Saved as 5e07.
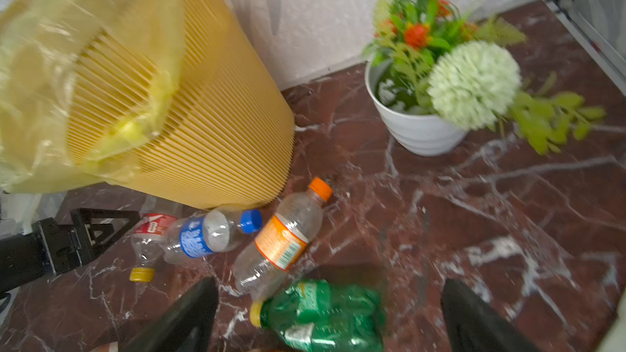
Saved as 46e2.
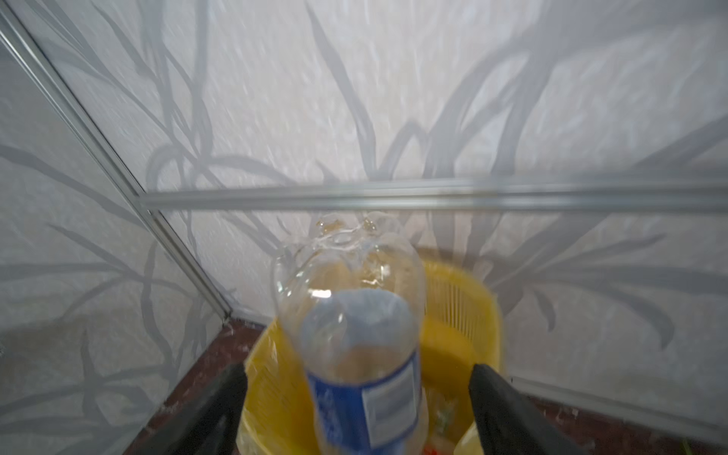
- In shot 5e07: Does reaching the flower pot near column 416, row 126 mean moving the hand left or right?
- right
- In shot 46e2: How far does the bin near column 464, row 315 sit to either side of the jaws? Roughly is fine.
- 6 inches right
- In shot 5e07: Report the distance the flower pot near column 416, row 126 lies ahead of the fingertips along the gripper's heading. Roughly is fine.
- about 7 inches
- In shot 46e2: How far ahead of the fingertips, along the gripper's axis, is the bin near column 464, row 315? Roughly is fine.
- about 7 inches
